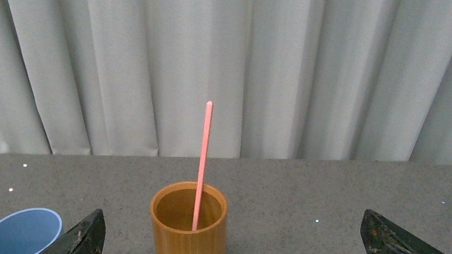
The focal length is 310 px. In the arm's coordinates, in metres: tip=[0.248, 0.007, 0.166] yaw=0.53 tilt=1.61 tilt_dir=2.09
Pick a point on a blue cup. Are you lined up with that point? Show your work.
Blue cup: pixel (27, 231)
Where the gripper would land if it went straight down: below the image
Error right in the image ≈ -0.216 m
Error up in the image ≈ 0.195 m
Image right, in the arm's axes = (cos(yaw), sin(yaw)) = (cos(0.53), sin(0.53)) = (0.863, 0.506)
Image up, in the arm's axes = (-sin(yaw), cos(yaw)) = (-0.506, 0.863)
Move = error right × image right + error up × image up = -0.216 × (0.863, 0.506) + 0.195 × (-0.506, 0.863) = (-0.285, 0.059) m
New position = tip + move = (0.248, 0.007) + (-0.285, 0.059) = (-0.037, 0.066) m
Length of the move = √((-0.285)² + 0.059²) = 0.291 m
Lined up (within 0.02 m)? 0.291 ≥ 0.02, so no
